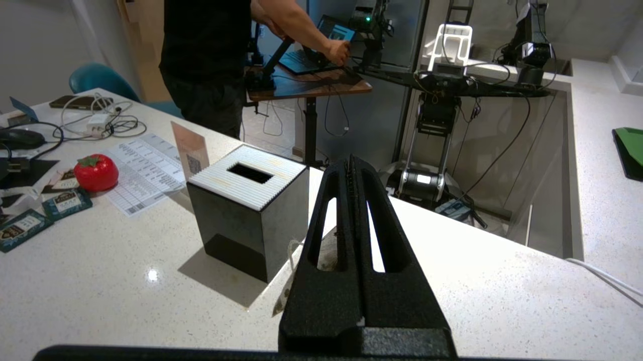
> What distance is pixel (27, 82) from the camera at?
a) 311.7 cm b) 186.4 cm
b) 186.4 cm
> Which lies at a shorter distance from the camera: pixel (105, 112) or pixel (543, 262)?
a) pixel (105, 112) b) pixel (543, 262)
b) pixel (543, 262)
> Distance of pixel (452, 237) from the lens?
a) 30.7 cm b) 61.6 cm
b) 61.6 cm
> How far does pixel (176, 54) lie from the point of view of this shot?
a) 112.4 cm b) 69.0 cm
a) 112.4 cm
